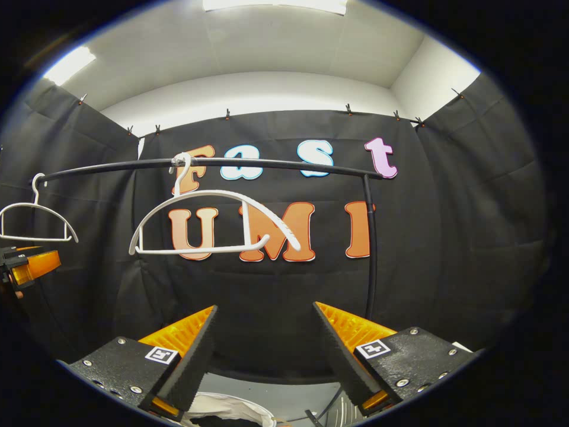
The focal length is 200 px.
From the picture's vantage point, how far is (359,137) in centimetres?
109.2

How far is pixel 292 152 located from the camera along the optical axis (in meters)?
1.067

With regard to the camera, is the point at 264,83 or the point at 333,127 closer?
the point at 333,127

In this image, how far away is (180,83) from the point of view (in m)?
1.520

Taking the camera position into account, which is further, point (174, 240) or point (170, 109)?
point (170, 109)

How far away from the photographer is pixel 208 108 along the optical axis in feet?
4.393

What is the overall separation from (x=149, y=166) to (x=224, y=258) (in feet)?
2.415

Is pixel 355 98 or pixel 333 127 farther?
pixel 355 98

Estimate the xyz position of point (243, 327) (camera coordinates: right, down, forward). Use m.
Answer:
(-0.203, 0.718, 0.856)

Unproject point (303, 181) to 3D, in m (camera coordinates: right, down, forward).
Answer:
(0.106, -0.196, 1.001)

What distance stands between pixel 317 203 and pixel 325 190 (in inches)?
3.67

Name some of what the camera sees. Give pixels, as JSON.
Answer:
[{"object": "hamper", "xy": [261, 414]}]

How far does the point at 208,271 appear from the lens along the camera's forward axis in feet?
3.002

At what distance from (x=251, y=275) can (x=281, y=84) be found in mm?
1902

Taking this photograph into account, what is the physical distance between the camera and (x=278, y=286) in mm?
891

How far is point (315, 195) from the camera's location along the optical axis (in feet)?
3.216

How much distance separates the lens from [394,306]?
2.816 feet

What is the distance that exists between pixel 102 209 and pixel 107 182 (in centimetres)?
19.8
